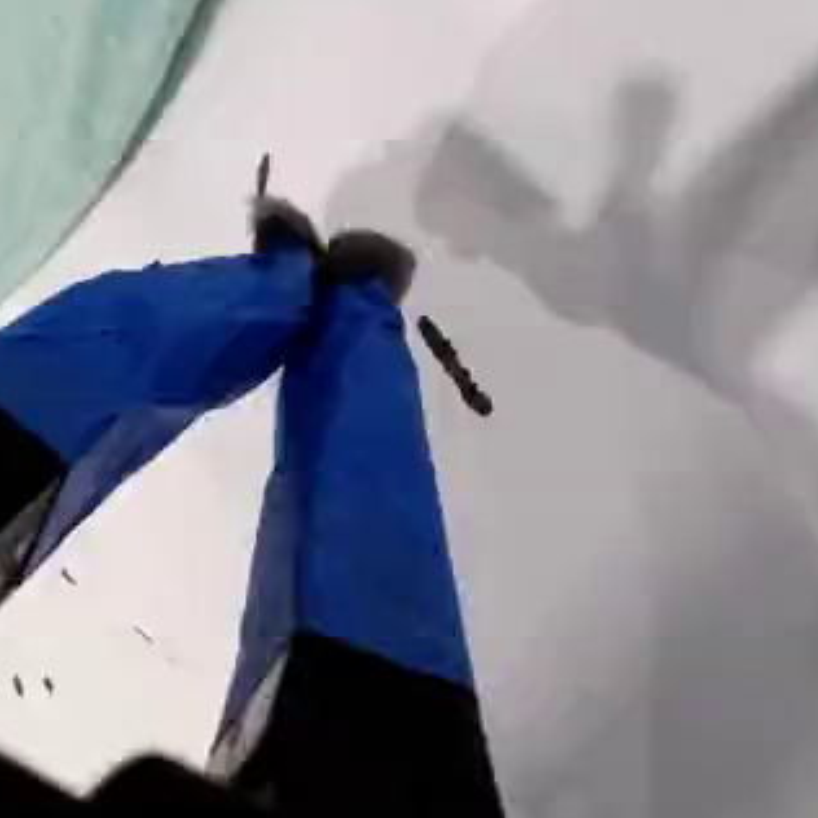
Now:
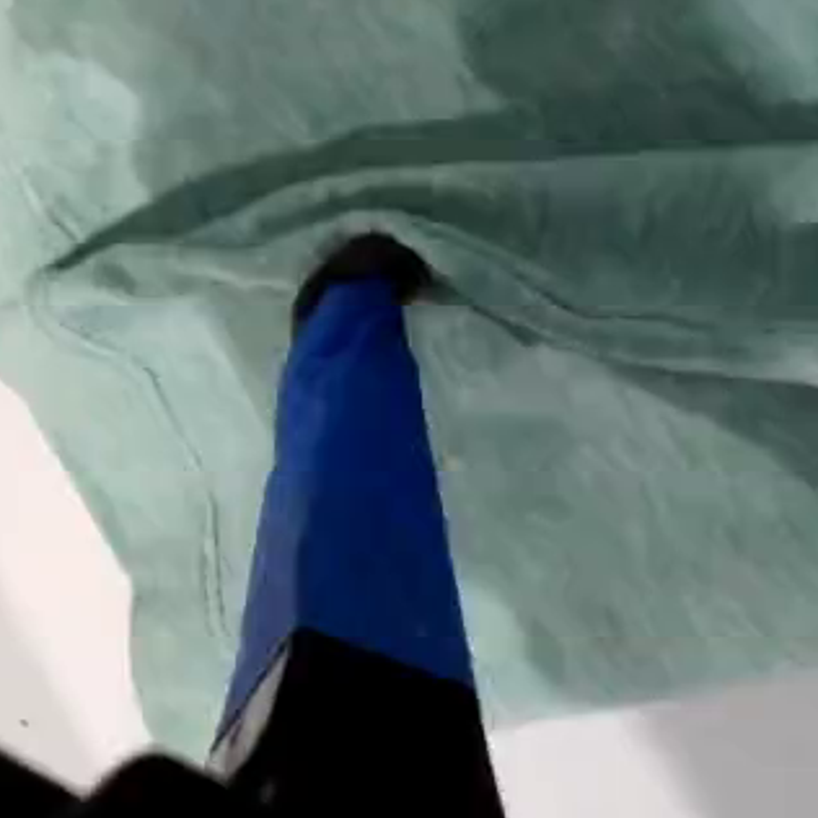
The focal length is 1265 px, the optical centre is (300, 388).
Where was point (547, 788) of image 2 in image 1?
out of view
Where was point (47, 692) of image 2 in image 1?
out of view
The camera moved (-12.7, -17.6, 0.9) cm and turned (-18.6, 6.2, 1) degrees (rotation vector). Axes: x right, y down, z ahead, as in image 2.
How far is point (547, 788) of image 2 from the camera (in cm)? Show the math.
Match in image 1: out of view, so can't triangulate
Depth by eye ≈ 18.9 cm
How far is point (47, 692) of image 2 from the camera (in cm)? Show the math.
Match in image 1: out of view, so can't triangulate
Depth by eye ≈ 27.0 cm
